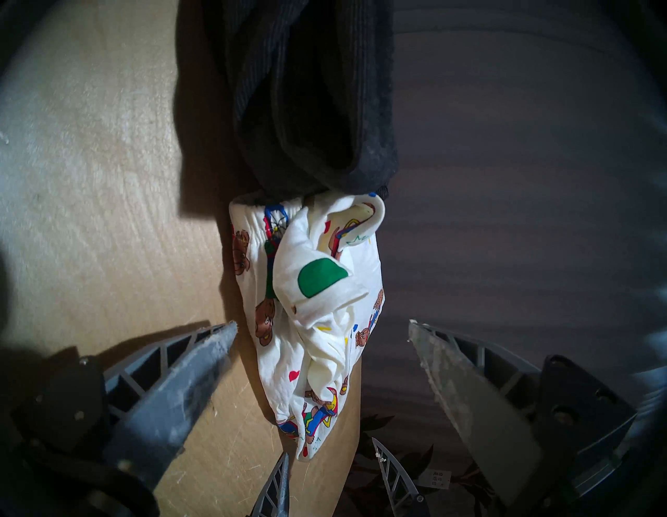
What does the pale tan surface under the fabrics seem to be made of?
Light-colored wood
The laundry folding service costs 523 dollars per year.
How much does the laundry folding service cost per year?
523 dollars
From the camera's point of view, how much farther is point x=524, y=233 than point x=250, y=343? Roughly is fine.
Roughly 62 centimetres farther from the camera.
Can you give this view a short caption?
Two pieces of fabric, one dark and one brightly patterned, lie on a wooden surface near a robot gripper.
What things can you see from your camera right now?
I can see a dark folded fabric item, a white cloth with a colorful print, a light wooden surface, some plant leaves and gripper fingers.
